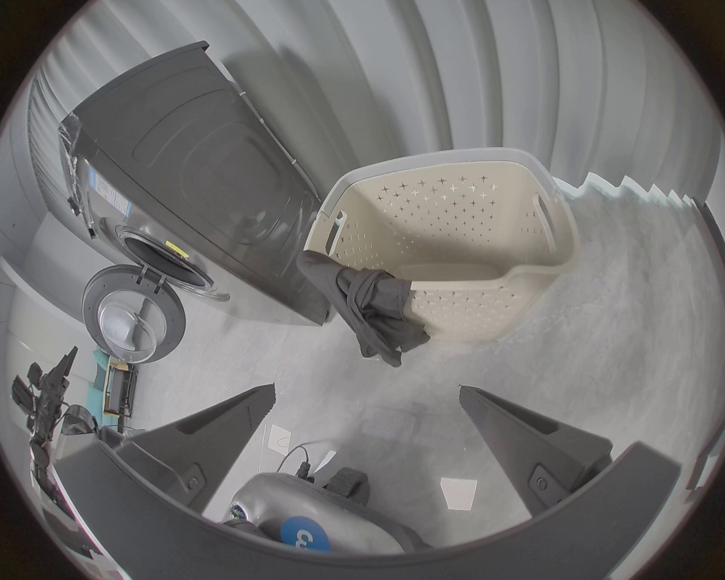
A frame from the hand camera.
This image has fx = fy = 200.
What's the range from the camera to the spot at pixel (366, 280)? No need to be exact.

0.27 meters

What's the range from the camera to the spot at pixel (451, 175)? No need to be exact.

0.33 meters

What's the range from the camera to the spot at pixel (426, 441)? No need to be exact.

0.40 meters

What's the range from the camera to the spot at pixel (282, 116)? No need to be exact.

0.49 meters

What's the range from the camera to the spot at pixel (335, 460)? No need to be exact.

0.46 meters

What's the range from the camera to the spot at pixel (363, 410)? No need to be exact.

0.50 meters

